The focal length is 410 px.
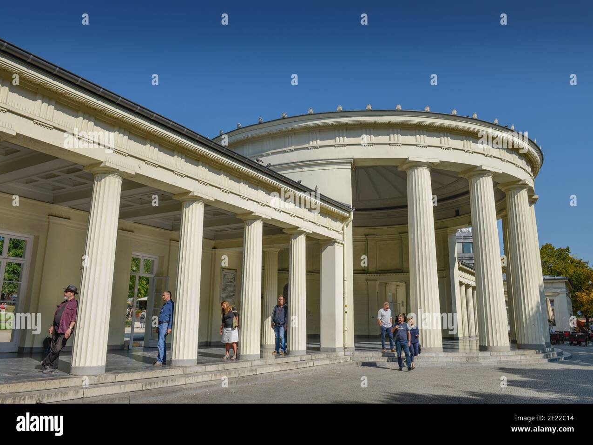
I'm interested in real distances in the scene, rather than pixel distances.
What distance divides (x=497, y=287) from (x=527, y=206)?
5028 millimetres

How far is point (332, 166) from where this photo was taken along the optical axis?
17.7 meters

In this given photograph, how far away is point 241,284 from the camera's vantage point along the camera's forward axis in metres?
11.6

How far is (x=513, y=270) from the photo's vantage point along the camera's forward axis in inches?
747

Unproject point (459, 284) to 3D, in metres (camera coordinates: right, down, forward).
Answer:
(11.76, 4.45, 29.84)

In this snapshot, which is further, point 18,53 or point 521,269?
point 521,269

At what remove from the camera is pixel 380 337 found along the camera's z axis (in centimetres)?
2602

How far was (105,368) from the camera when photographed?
320 inches

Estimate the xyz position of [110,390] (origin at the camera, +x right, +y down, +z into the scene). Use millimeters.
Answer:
(-3155, 2851, 7021)

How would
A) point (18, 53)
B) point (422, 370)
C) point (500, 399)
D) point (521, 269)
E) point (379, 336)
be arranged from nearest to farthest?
point (18, 53) → point (500, 399) → point (422, 370) → point (521, 269) → point (379, 336)

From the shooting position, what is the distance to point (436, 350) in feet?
50.2

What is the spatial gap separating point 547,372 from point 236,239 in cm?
1146

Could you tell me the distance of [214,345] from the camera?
1654cm

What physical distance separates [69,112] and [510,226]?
18.3 m

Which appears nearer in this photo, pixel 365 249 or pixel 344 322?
pixel 344 322

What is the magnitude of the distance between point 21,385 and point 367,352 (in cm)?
1165

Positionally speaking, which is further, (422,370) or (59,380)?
(422,370)

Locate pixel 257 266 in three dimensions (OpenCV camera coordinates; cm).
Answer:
(-112, 124, 1177)

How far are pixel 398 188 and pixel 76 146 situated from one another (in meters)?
21.1

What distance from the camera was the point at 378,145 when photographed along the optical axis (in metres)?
17.5

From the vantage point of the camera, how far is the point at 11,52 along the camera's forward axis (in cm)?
647

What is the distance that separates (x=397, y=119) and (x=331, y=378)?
11176 mm

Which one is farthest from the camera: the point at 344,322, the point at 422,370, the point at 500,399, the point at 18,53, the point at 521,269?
the point at 521,269
